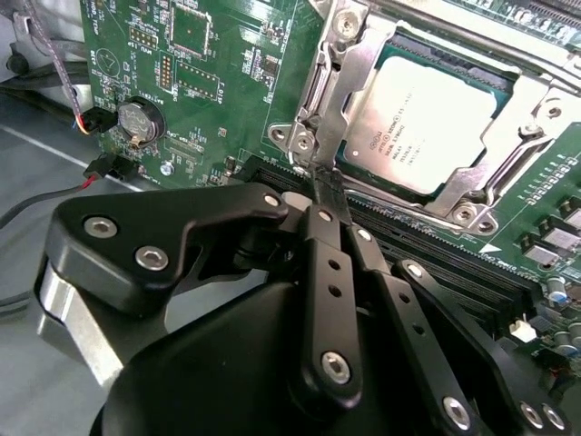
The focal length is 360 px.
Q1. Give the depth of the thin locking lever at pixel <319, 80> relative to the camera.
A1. Looks like 0.127 m.

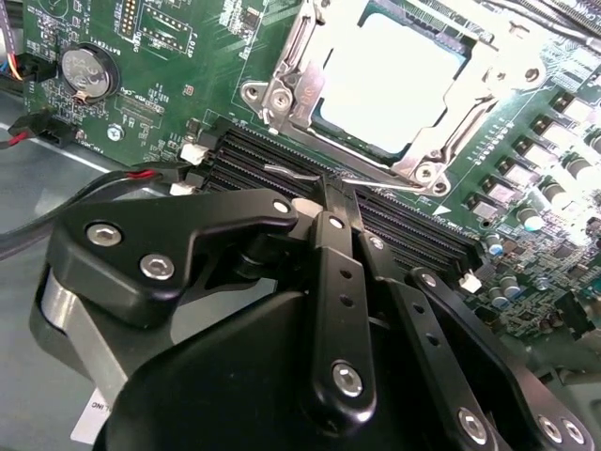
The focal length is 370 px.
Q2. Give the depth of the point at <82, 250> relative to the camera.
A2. Looks like 0.067 m.

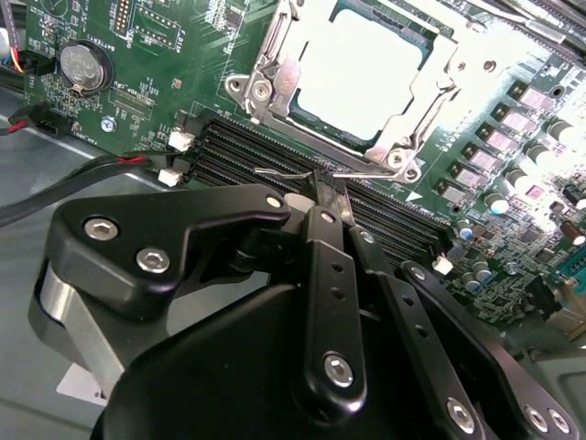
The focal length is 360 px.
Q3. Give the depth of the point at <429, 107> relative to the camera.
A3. Looks like 0.156 m.

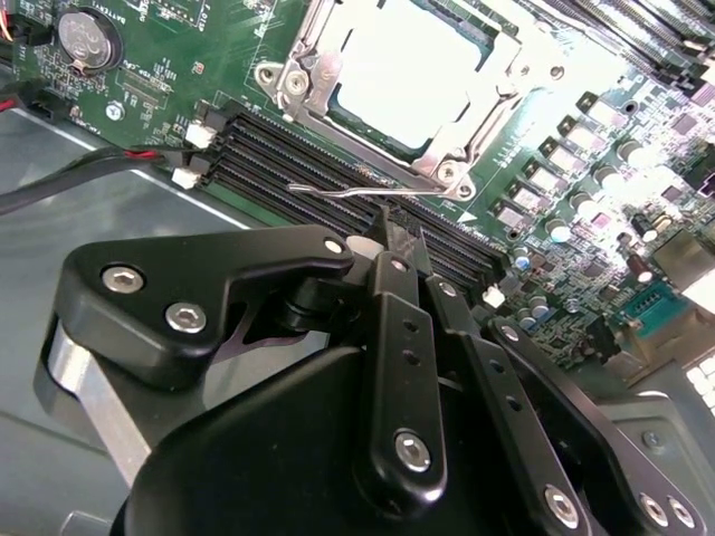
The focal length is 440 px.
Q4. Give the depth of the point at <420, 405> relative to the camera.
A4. Looks like 0.074 m.

